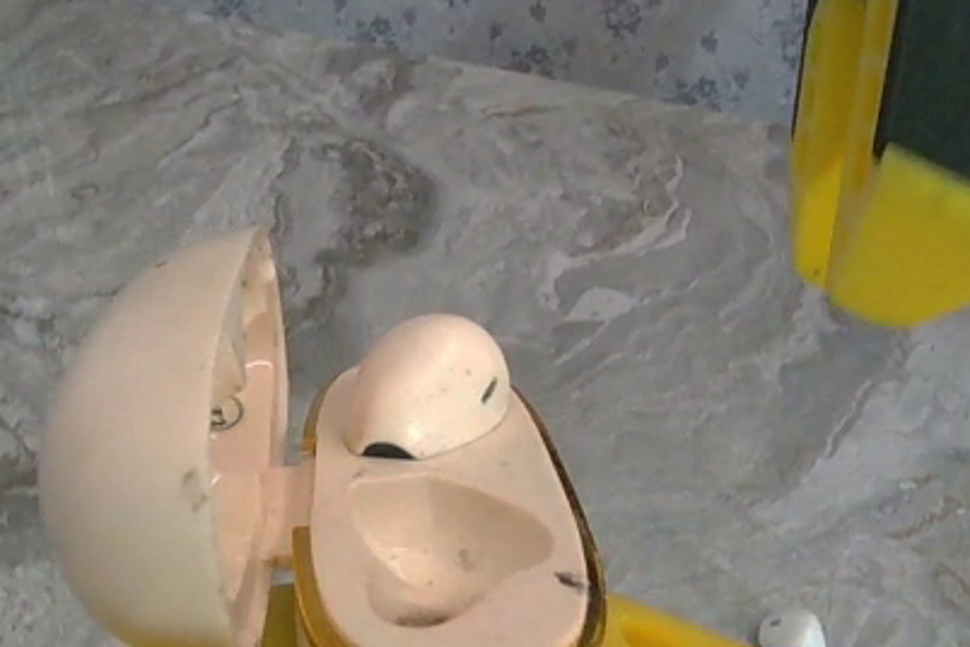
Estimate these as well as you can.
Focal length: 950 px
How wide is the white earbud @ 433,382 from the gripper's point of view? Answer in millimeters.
Close to 13 millimeters.
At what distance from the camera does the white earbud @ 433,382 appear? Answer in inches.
It's 3 inches away.
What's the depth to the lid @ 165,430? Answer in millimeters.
60 millimeters from the camera.
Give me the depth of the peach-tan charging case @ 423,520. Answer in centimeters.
It's 7 centimeters away.
